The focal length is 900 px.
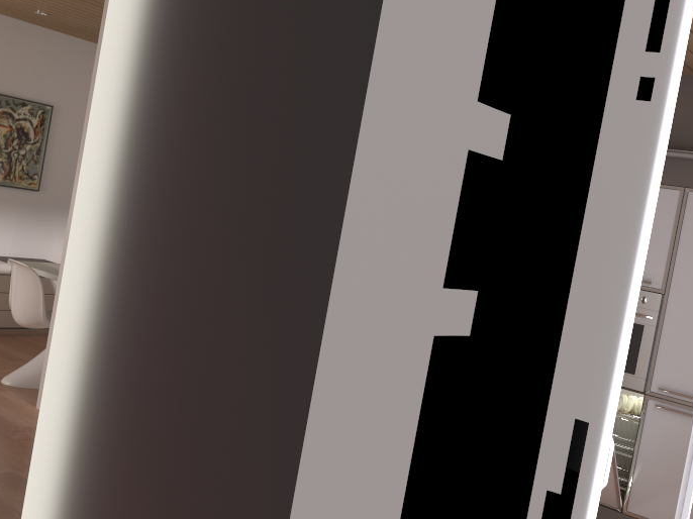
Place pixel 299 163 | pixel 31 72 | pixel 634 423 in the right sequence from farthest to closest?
pixel 31 72 > pixel 634 423 > pixel 299 163

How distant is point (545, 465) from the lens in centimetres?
224

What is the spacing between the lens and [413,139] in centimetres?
154

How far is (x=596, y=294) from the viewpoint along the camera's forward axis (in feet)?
7.59

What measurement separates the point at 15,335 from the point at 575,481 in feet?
20.6

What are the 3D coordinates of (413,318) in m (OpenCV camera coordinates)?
(0.12, 0.11, 1.64)

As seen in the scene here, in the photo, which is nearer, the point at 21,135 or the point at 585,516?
the point at 585,516

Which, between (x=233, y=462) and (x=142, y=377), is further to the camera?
(x=142, y=377)

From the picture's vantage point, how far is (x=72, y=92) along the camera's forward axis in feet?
27.3

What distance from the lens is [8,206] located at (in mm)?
8012

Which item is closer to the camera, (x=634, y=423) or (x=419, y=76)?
(x=419, y=76)

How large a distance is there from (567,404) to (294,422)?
1052 millimetres

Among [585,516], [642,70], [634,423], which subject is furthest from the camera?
[634,423]

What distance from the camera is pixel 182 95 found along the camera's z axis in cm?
167

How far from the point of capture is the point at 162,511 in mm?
1631

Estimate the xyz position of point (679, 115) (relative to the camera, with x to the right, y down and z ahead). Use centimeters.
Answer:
(195, -84, 528)

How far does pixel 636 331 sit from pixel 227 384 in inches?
168

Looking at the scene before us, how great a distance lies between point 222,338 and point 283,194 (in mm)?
279

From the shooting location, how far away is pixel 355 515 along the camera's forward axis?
5.26 ft

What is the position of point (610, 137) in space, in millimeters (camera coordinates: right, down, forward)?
(649, -300, 2211)

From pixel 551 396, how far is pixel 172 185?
1085 mm

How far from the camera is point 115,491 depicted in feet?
5.61

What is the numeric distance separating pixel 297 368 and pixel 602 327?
1.19 meters
